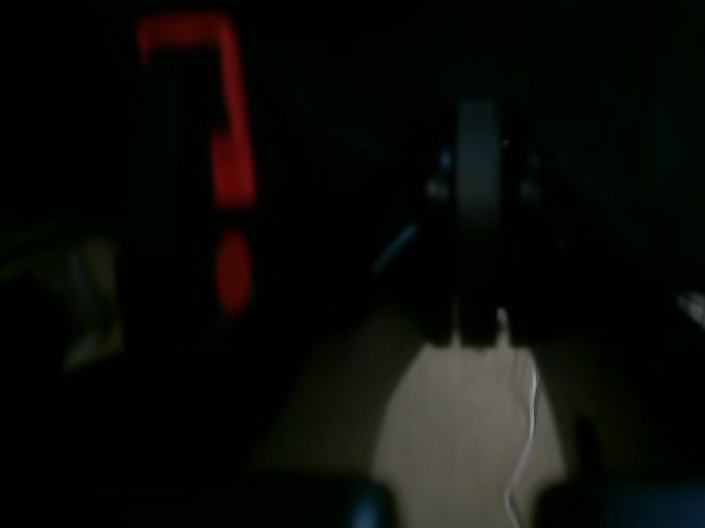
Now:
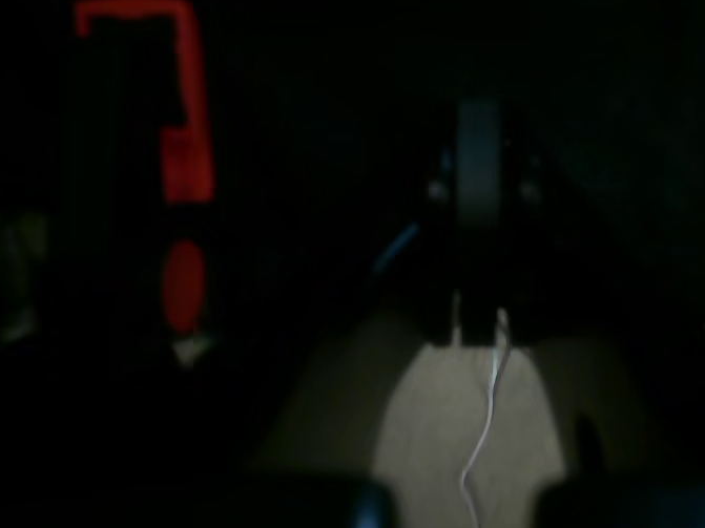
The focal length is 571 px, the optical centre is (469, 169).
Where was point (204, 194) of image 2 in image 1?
[247, 199]
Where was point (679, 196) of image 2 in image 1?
[672, 184]
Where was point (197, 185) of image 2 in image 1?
[241, 189]
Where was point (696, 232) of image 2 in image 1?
[690, 217]
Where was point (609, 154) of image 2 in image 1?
[605, 147]
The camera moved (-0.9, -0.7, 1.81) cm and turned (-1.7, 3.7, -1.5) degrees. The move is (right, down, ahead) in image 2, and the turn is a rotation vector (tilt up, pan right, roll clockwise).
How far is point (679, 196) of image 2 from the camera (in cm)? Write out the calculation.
Match in image 1: (672, 184)
Lens distortion: small
With the camera's turn undone = (672, 184) rotated by (1.7, -3.7, 1.5) degrees = (631, 172)
Parallax in x = 631 − 679 = -48 px
Pixels from centre = 631 − 469 = 162 px
Depth = (focal length × move right − pixels from centre × move ahead) ÷ parallax = (571 × (-0.9) − 162 × 1.81) ÷ (-48) = (-513.9 − 293.22) ÷ (-48) = -807.12 ÷ (-48) = 16.8 cm
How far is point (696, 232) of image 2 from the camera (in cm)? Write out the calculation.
Match in image 1: (690, 217)
Lens distortion: small
With the camera's turn undone = (690, 217) rotated by (1.7, -3.7, 1.5) degrees = (647, 204)
Parallax in x = 647 − 696 = -49 px
Pixels from centre = 647 − 469 = 178 px
Depth = (focal length × move right − pixels from centre × move ahead) ÷ parallax = (571 × (-0.9) − 178 × 1.81) ÷ (-49) = (-513.9 − 322.18) ÷ (-49) = -836.08 ÷ (-49) = 17.1 cm
